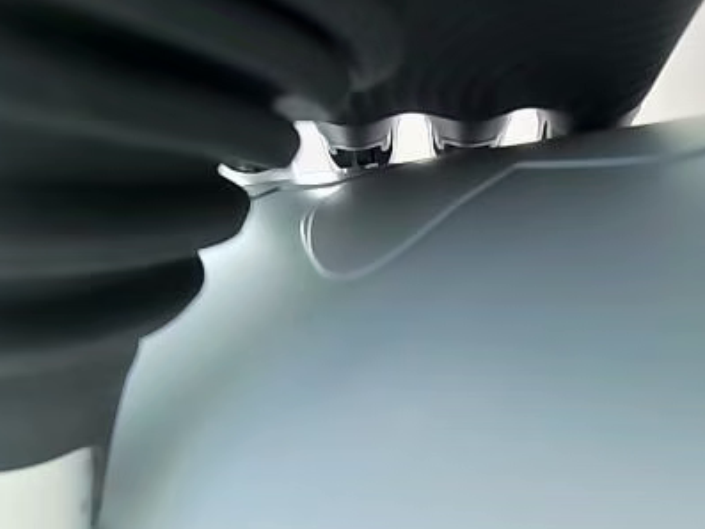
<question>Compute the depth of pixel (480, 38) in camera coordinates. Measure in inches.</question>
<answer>2.9 inches.</answer>
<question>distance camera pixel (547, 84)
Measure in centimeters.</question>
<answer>8.0 centimeters.</answer>
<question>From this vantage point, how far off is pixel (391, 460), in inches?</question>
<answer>3.0 inches.</answer>
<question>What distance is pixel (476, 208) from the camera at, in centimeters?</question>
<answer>8.4 centimeters.</answer>
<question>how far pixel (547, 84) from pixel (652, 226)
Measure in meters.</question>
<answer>0.024 meters.</answer>
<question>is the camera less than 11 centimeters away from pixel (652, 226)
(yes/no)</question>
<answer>Yes.</answer>
